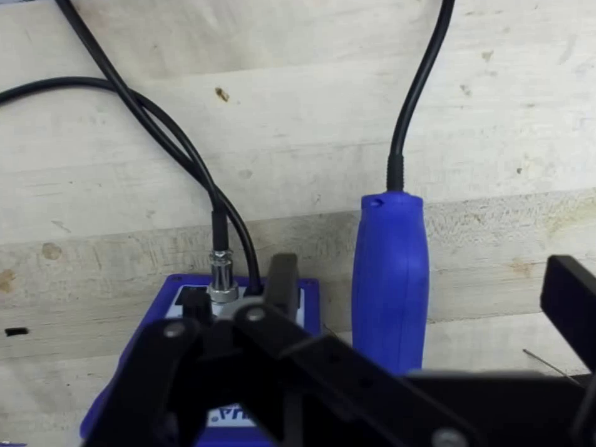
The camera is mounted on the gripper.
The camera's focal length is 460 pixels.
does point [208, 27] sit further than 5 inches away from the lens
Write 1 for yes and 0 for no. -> 1
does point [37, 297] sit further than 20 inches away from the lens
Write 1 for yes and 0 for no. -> 0
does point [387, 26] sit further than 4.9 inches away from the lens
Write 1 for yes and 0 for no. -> 1
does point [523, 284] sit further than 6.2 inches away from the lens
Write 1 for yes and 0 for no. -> 1
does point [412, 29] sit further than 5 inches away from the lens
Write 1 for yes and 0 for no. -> 1
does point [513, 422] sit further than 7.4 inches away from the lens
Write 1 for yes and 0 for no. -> 0
